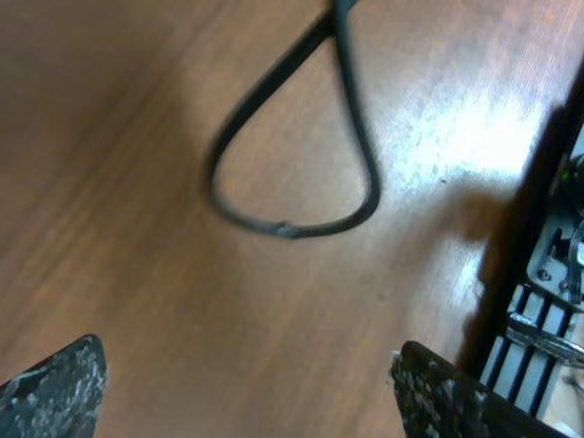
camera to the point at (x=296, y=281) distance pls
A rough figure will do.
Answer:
32 centimetres.
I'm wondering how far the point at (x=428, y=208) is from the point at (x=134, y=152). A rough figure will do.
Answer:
25 centimetres.
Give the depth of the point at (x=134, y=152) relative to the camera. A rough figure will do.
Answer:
31 centimetres.
